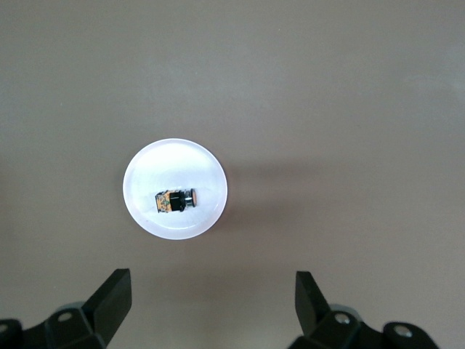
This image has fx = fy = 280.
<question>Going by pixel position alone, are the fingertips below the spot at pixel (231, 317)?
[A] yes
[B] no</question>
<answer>B</answer>
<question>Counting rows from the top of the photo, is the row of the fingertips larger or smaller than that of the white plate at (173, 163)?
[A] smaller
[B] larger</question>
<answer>B</answer>
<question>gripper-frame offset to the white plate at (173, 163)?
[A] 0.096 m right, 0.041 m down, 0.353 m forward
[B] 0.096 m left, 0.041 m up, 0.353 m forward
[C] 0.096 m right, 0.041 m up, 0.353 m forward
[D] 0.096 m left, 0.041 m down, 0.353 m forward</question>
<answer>B</answer>
